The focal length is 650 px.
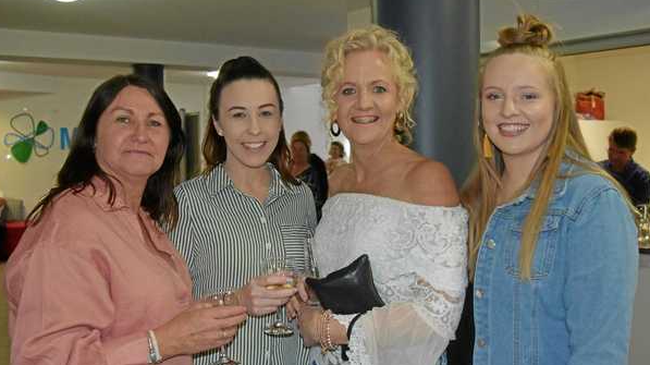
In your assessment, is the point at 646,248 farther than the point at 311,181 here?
No

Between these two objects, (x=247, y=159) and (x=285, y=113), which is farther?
(x=285, y=113)

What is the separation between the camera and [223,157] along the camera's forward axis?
2312 mm

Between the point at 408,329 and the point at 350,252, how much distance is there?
0.96ft

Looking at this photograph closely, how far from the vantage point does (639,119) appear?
8.35 m

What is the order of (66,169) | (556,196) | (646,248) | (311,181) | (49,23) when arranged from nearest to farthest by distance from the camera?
(556,196) → (66,169) → (646,248) → (311,181) → (49,23)

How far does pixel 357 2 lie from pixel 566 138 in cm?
448

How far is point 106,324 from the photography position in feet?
5.32

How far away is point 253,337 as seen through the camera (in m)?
2.08

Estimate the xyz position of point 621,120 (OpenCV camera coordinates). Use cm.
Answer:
(387, -81, 842)

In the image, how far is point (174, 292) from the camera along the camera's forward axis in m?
1.82

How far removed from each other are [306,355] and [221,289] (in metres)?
0.40

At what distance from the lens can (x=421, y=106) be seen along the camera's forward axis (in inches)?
111

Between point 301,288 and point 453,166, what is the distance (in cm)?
116

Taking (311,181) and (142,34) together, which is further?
(142,34)

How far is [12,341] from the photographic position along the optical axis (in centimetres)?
158

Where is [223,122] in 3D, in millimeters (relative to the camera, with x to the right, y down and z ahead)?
(-341, -201, 2172)

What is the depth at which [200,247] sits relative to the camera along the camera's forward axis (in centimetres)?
205

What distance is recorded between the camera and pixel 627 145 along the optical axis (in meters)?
5.72

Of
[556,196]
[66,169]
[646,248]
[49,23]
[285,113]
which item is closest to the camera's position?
[556,196]

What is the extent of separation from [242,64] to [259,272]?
0.69 m

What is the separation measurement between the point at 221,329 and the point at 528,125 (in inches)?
37.5

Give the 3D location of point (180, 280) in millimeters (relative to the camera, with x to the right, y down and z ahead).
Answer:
(-421, 285, 1876)
